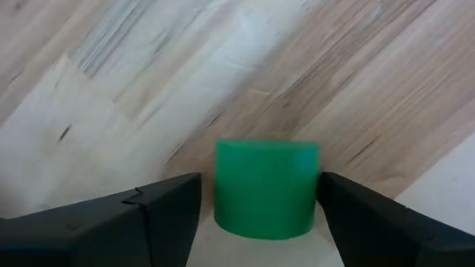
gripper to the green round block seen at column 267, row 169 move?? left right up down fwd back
Right by 0 mm, up by 13 mm, back by 11 mm.
